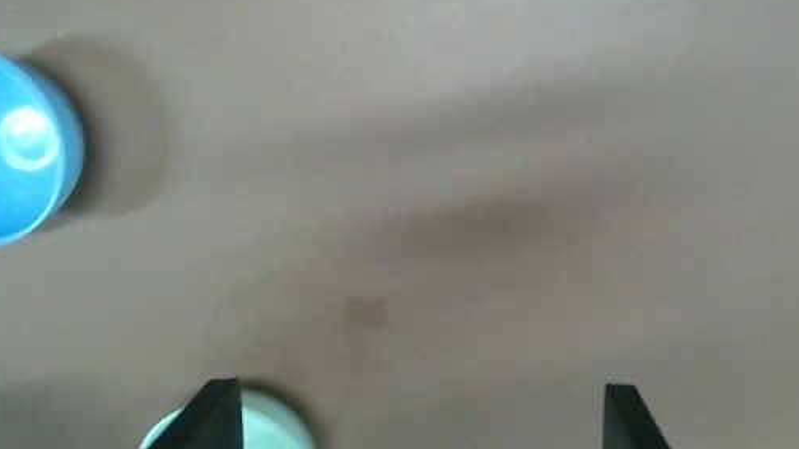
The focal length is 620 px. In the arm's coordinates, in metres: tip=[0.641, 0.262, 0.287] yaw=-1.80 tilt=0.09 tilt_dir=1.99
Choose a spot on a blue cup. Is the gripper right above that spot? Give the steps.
Blue cup: pixel (21, 148)
Where the gripper would land: (479, 184)
Error right in the image ≈ -0.339 m
Error up in the image ≈ 0.030 m
Image right, in the arm's axes = (cos(yaw), sin(yaw)) = (cos(-1.80), sin(-1.80)) = (-0.227, -0.974)
Image up, in the arm's axes = (-sin(yaw), cos(yaw)) = (0.974, -0.227)
Move = error right · image right + error up · image up = -0.339 · (-0.227, -0.974) + 0.030 · (0.974, -0.227) = (0.106, 0.323) m
New position = tip + move = (0.641, 0.262) + (0.106, 0.323) = (0.747, 0.585) m
Length of the move = √(0.106² + 0.323²) = 0.340 m
Lined up (within 0.02 m)? 0.340 ≥ 0.02, so no
